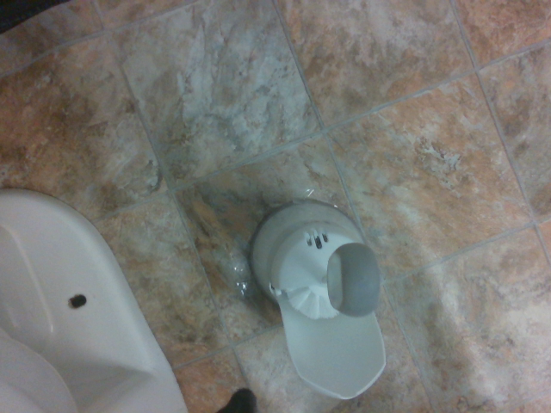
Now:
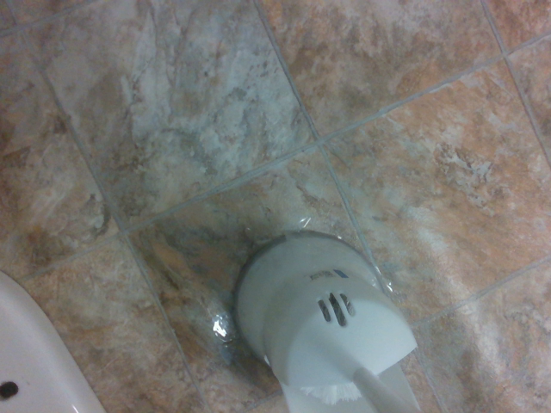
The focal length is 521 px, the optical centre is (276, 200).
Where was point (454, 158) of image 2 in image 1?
[430, 150]
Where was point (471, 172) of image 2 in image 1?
[443, 161]
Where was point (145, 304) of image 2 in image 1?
[183, 246]
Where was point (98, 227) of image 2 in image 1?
[153, 185]
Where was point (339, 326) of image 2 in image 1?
[316, 248]
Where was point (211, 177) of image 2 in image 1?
[239, 153]
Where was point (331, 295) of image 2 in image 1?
[315, 231]
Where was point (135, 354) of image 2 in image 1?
[173, 283]
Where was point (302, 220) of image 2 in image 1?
[307, 191]
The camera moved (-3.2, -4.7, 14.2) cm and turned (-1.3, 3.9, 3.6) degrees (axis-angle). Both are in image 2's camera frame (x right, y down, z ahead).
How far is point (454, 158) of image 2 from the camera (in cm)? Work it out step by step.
In image 1: (430, 150)
Lens distortion: small
Without the rotation = (430, 150) rotated by (1.3, -3.9, -3.6) degrees = (389, 131)
Disparity in x = 389 − 454 = -65 px
Pixels from centre = 389 − 276 = 113 px
Depth = (focal length × move right − pixels from centre × move ahead) / disparity = (521 × (-3.2) − 113 × 14.2) / (-65) = (-1667.2 − 1604.6) / (-65) = -3271.8 / (-65) = 50.3 cm
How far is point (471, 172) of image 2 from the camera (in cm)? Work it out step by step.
In image 1: (443, 161)
Lens distortion: small
Without the rotation = (443, 161) rotated by (1.3, -3.9, -3.6) degrees = (402, 141)
Disparity in x = 402 − 471 = -69 px
Pixels from centre = 402 − 276 = 126 px
Depth = (focal length × move right − pixels from centre × move ahead) / disparity = (521 × (-3.2) − 126 × 14.2) / (-69) = (-1667.2 − 1789.2) / (-69) = -3456.4 / (-69) = 50.1 cm
